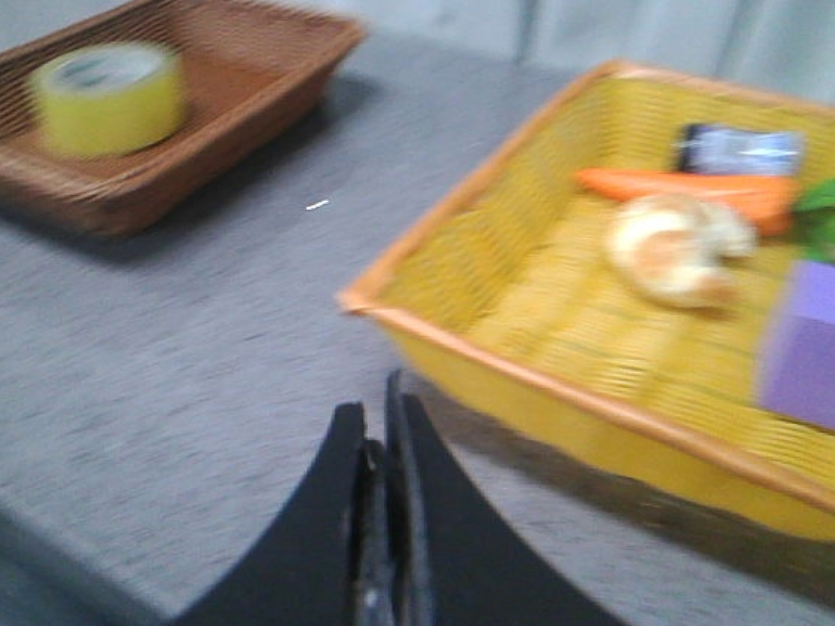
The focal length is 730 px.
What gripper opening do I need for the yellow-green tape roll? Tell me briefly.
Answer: The yellow-green tape roll is roughly 116 millimeters across.
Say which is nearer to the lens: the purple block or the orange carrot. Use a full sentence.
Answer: Of the purple block and the orange carrot, the lower depth value goes to the purple block.
